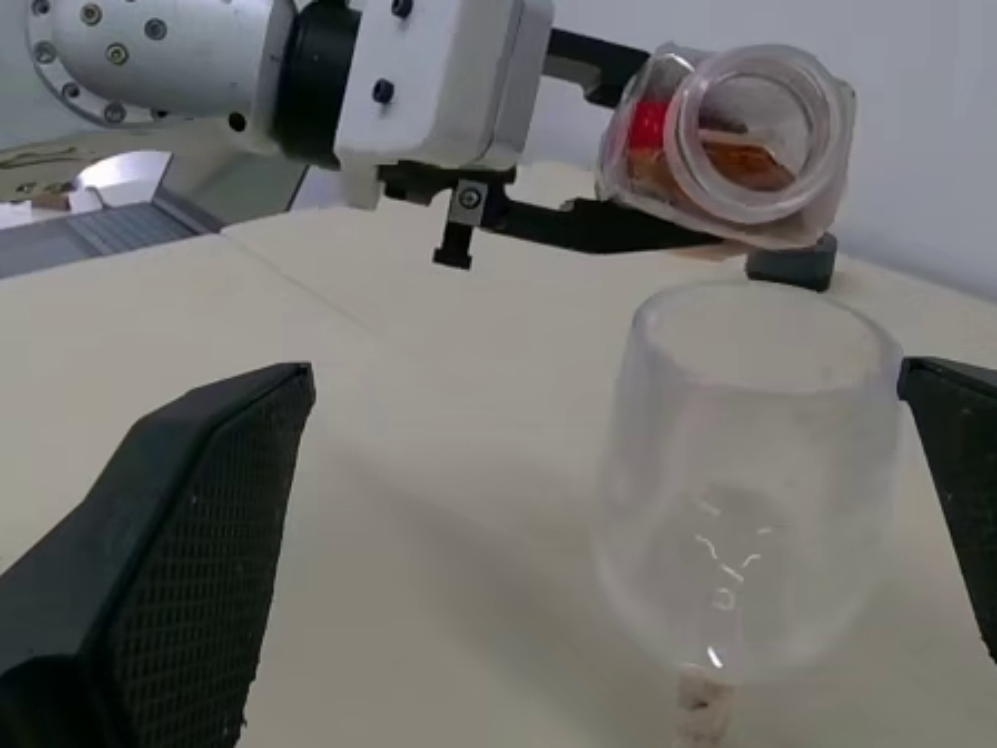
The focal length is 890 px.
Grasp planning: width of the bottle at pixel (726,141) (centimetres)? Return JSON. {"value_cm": 5.5}
